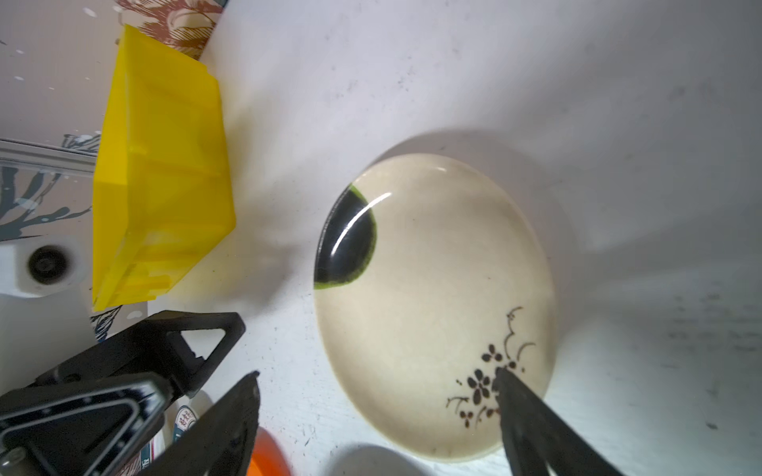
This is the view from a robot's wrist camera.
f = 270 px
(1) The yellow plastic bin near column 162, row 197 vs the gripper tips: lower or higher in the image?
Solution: higher
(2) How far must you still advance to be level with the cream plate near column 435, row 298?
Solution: about 6.1 centimetres
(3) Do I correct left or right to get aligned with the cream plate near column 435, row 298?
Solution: right
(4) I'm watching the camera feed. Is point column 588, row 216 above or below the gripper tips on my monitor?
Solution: above
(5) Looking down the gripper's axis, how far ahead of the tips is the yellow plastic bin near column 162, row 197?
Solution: about 20.2 centimetres
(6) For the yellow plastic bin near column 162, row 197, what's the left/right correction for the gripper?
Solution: 22.0 centimetres left
